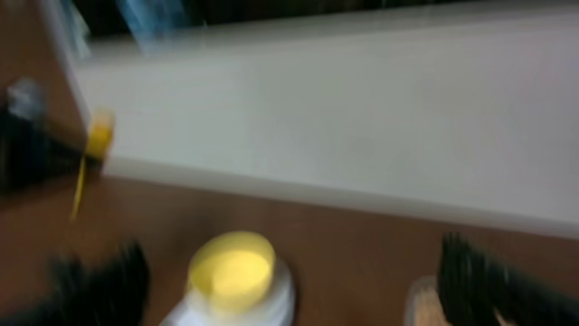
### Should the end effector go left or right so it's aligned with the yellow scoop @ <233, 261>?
Left, judging by the image.

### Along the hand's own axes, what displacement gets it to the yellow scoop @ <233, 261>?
It's 8.3 centimeters left, 25.2 centimeters down and 27.1 centimeters forward in the gripper's frame.

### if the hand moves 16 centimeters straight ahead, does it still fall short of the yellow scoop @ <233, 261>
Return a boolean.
true

